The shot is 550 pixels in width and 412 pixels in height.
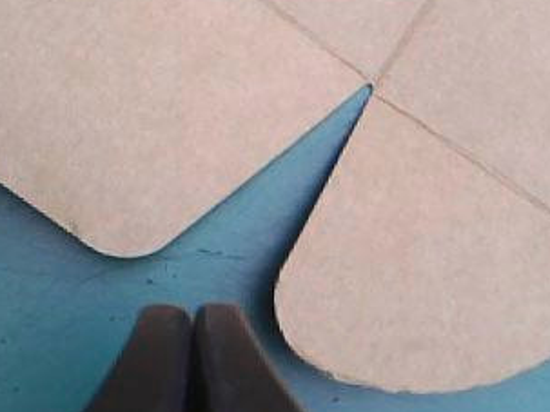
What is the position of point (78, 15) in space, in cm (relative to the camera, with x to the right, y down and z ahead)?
(-6.3, -6.2, 28.2)

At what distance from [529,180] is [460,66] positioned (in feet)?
0.144

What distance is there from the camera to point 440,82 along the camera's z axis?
305mm

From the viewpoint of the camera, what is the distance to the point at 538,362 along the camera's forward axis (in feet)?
0.995

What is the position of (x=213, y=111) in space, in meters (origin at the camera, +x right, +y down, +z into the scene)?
(-0.020, -0.030, 0.288)

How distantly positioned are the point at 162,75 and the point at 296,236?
0.224 ft

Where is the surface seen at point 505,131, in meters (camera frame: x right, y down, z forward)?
(0.076, -0.025, 0.308)

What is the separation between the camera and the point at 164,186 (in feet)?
0.914

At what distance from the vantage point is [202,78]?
29.0cm

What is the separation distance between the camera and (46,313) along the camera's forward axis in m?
0.278

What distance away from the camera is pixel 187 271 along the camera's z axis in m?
0.287

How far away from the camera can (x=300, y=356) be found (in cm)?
29.0

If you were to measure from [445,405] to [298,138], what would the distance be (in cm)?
9.6

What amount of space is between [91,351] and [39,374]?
0.017 m

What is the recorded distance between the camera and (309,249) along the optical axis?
11.51 inches

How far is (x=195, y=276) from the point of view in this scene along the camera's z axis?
0.288 meters

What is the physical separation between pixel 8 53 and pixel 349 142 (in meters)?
0.115

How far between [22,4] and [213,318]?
196 mm
